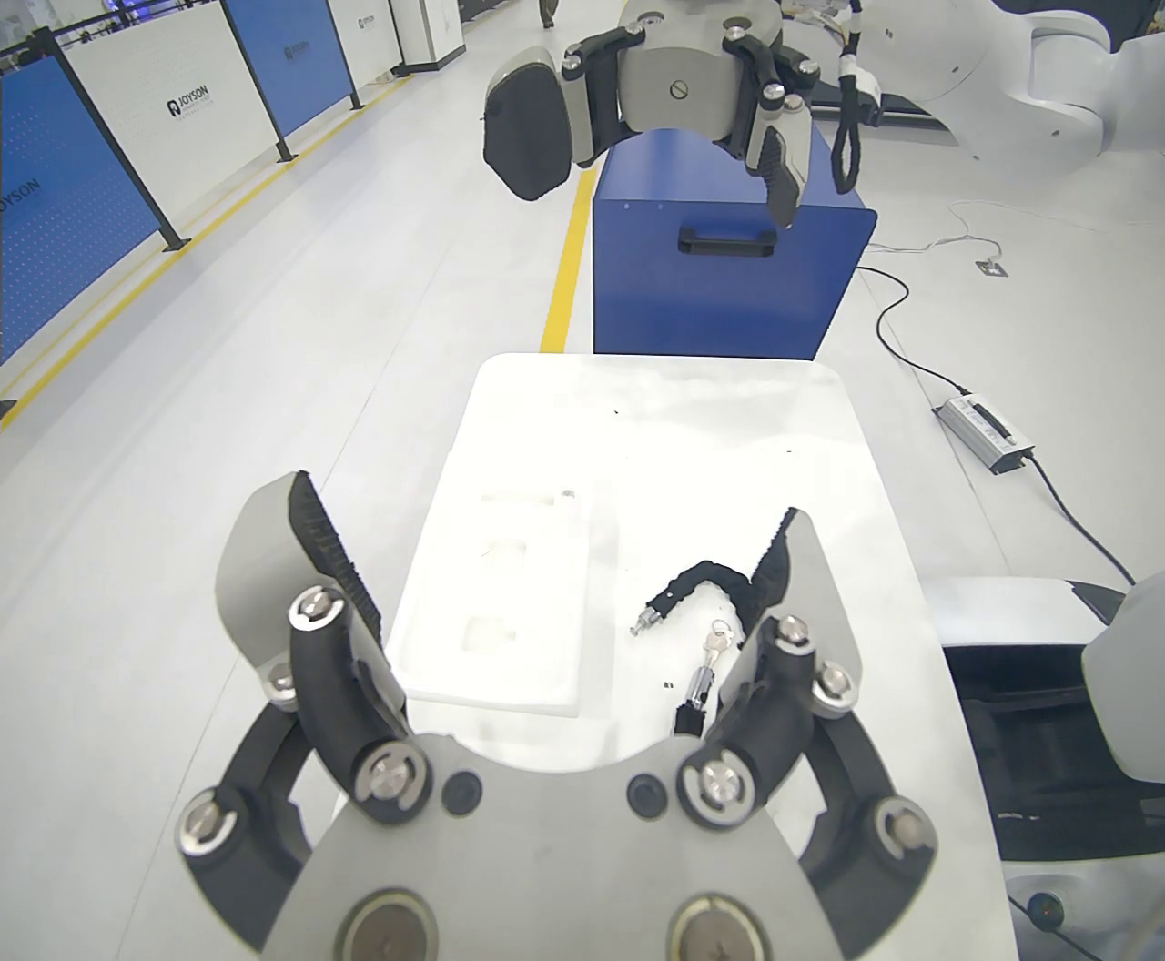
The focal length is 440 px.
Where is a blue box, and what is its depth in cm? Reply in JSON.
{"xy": [673, 288], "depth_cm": 71.3}
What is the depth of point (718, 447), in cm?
61.7
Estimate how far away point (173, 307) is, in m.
2.136
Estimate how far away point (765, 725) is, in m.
0.070
